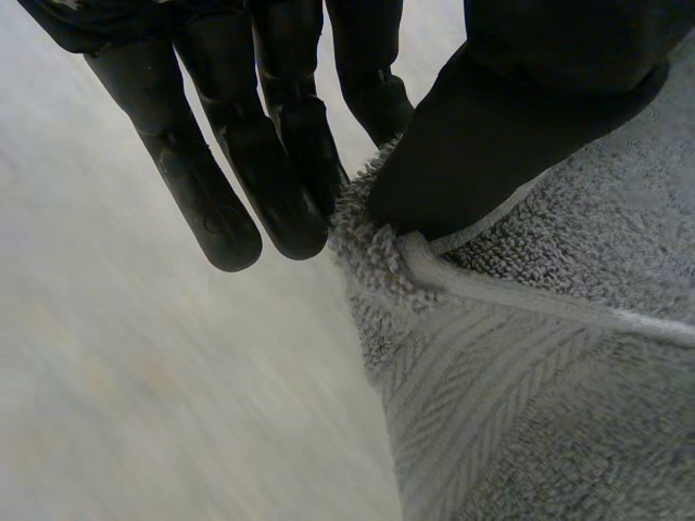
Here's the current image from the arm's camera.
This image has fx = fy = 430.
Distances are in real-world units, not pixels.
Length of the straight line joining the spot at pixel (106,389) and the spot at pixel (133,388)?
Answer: 28 millimeters
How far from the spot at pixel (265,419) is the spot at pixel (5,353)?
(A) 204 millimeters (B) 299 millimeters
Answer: B
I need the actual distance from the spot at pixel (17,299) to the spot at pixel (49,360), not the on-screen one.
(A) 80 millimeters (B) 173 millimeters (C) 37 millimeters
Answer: A
